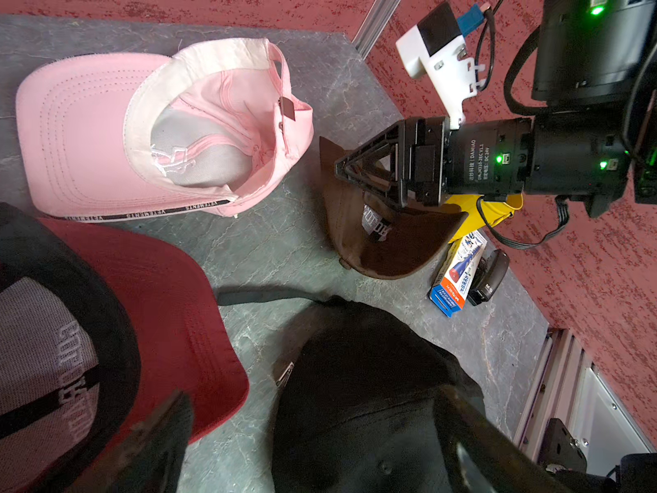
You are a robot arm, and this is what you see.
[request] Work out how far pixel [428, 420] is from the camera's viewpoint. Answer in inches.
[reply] Maybe 7.4 inches.
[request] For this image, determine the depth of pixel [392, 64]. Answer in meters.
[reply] 0.641 meters.
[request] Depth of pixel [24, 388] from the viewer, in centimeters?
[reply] Approximately 17.3 centimeters.
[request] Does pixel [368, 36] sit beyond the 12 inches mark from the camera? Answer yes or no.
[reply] yes
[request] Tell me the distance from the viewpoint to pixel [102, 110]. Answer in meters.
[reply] Maybe 0.250 meters.
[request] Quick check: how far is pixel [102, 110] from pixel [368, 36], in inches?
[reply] Close to 23.2 inches.
